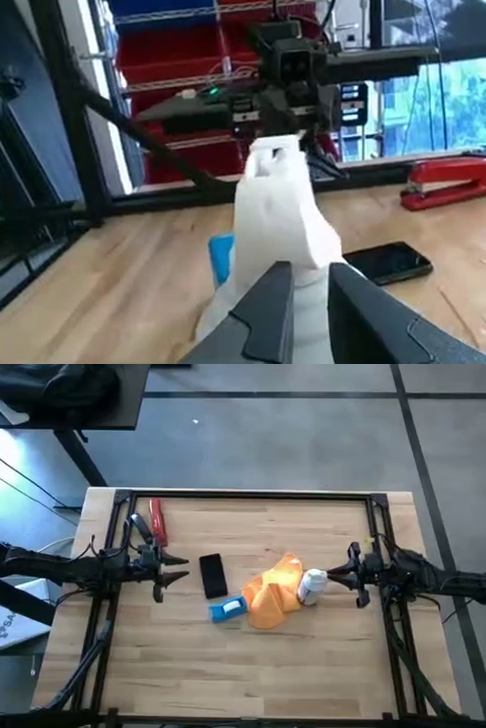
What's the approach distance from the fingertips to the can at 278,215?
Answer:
The forward offset of the can at 278,215 from the gripper's fingertips along the gripper's pointing direction is 1.3 cm.
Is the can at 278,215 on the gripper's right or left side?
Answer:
In this image, the can at 278,215 sits on the gripper's left.
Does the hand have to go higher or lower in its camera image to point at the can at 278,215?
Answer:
For the jaws to point directly at the can at 278,215, the camera frame direction is up.
